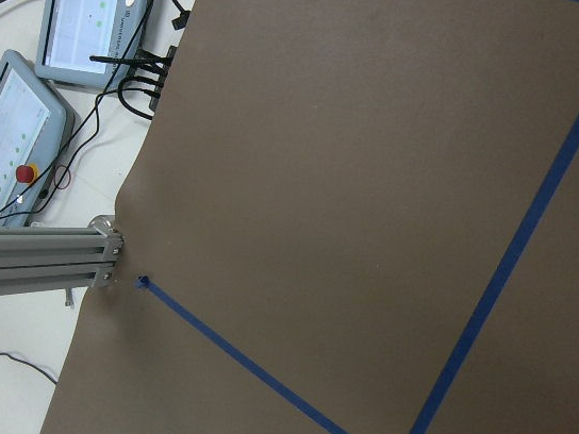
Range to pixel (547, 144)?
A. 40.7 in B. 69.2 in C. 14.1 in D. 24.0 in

C

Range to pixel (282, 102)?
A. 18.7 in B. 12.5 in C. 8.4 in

A

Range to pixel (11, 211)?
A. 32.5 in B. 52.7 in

A

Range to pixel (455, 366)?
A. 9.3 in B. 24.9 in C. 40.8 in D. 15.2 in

D

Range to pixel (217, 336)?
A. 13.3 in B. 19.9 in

B

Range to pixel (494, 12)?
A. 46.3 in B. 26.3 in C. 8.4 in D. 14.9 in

D

